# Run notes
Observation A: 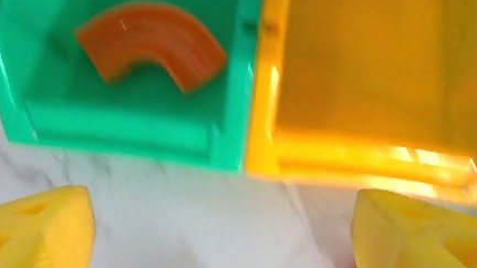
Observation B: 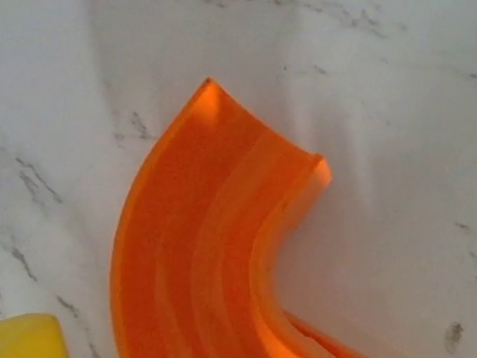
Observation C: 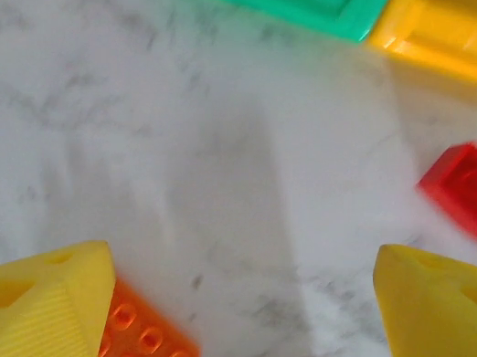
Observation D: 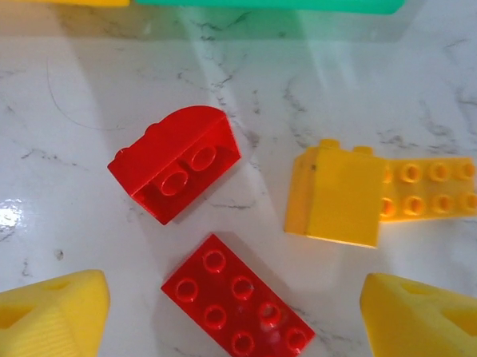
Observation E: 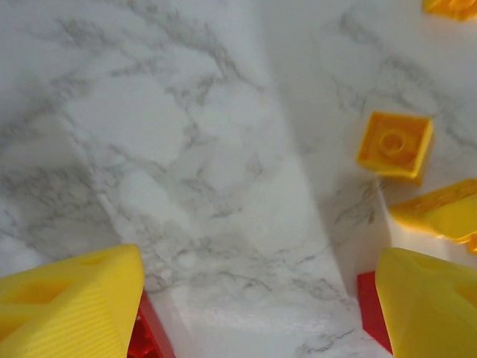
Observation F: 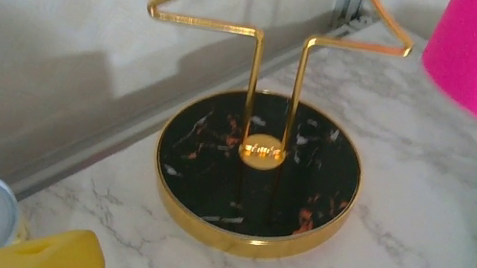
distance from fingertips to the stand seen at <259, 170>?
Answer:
17.6 cm
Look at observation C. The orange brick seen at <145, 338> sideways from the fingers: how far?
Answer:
left 4.4 cm
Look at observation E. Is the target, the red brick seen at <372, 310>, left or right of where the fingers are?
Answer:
right
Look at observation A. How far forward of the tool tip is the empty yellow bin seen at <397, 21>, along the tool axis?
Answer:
17.8 cm
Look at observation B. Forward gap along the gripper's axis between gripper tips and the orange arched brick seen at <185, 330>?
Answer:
0.9 cm
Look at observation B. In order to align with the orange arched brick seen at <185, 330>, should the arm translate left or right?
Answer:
left
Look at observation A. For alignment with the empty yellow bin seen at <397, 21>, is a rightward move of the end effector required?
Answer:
yes
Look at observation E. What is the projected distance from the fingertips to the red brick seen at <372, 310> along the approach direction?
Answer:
4.1 cm
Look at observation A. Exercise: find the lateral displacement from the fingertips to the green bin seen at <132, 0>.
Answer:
left 5.9 cm
